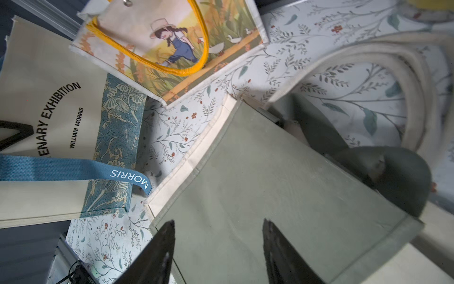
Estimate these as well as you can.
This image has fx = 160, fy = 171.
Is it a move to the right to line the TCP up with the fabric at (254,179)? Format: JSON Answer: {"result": true}
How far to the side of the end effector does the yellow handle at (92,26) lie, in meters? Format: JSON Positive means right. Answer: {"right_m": -0.213}
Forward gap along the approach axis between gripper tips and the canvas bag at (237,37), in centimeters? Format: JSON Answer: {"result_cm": 32.5}
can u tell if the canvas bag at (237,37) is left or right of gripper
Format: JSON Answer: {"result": "right"}
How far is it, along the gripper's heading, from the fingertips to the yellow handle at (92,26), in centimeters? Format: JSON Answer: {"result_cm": 24.7}
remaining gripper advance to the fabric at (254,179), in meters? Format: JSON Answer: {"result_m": 0.125}
